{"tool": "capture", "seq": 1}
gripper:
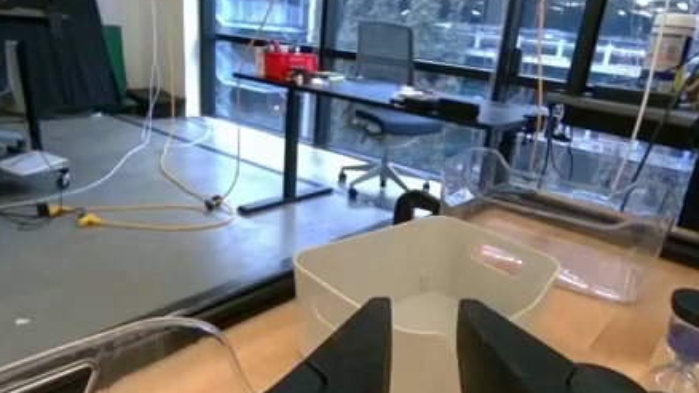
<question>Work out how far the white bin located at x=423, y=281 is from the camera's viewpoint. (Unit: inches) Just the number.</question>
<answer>20.4</answer>
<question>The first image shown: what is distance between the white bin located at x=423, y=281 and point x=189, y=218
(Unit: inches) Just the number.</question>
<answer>102.4</answer>
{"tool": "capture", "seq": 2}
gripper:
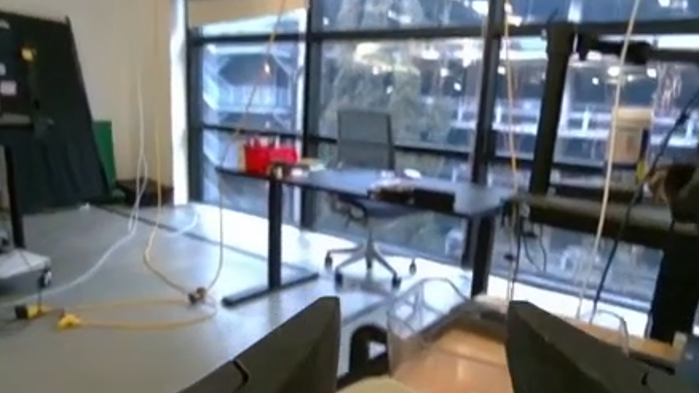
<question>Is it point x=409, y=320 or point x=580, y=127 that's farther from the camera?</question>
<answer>point x=580, y=127</answer>
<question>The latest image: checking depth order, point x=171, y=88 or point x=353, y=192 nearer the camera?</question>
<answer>point x=353, y=192</answer>
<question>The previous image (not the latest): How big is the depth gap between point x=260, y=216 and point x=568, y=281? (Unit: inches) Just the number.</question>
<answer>99.6</answer>
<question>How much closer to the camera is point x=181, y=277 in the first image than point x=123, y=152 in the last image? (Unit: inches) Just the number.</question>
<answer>116.0</answer>
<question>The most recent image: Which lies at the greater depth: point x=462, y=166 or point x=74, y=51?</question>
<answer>point x=74, y=51</answer>
